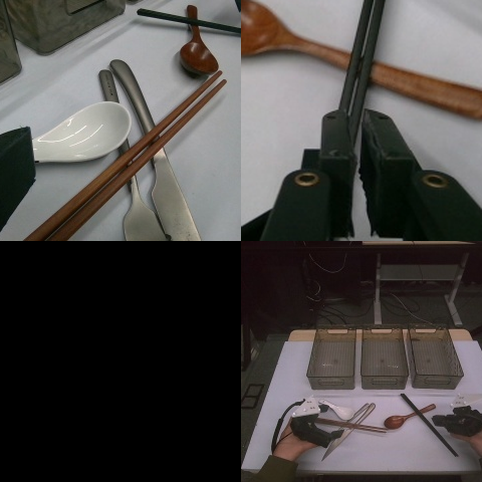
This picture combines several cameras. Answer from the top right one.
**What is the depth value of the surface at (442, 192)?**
roughly 6.8 centimetres

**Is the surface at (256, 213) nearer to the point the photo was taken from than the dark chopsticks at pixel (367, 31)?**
yes

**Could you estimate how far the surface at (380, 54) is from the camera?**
roughly 16.6 centimetres

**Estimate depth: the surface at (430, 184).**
roughly 7.1 centimetres

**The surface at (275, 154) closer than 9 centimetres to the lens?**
no

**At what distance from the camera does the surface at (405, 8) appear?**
roughly 18.0 centimetres

